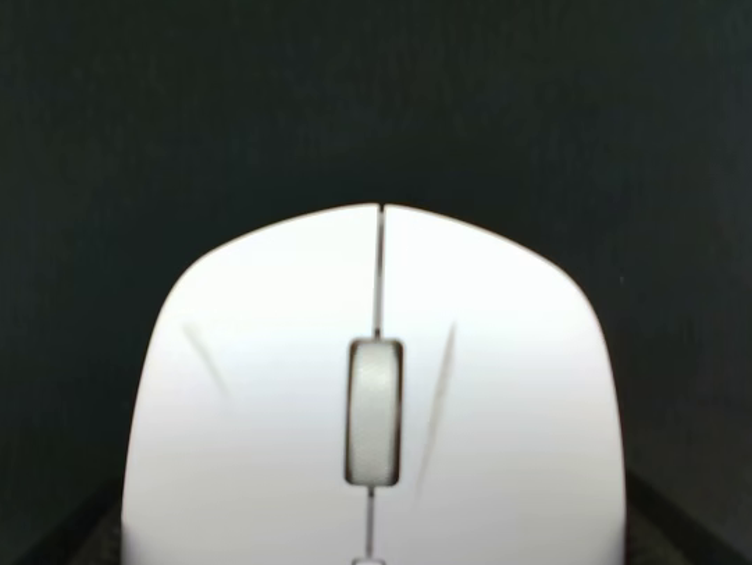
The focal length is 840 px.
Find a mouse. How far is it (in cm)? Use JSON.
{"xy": [376, 433], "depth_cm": 9.0}
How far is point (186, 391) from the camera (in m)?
0.092
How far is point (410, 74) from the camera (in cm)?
11.8
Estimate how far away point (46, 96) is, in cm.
11.6
